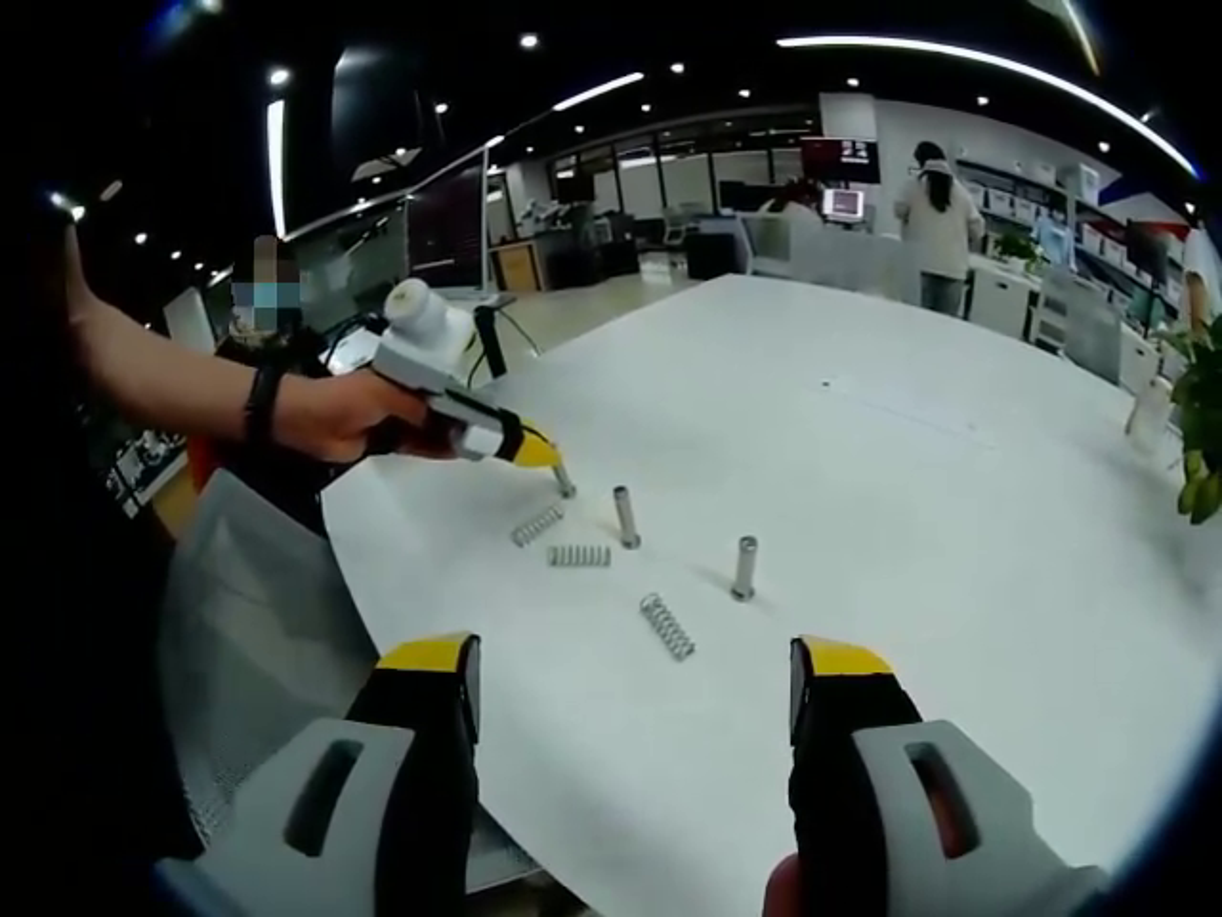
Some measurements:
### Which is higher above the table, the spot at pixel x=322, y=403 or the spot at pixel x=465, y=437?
It's the spot at pixel x=322, y=403.

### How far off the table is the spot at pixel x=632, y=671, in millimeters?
Its height is 0 mm.

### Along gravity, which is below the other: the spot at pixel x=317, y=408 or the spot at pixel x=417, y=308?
The spot at pixel x=317, y=408 is lower.

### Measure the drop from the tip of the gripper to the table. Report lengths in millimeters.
The drop is 129 mm.

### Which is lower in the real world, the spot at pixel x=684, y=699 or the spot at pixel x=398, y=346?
The spot at pixel x=684, y=699 is lower.

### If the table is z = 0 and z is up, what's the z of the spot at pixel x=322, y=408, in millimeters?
It's 179 mm up.

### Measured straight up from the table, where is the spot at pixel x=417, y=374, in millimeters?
Its height is 170 mm.

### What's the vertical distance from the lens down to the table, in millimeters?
The camera is at 254 mm.

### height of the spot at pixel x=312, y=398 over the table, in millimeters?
Its height is 188 mm.

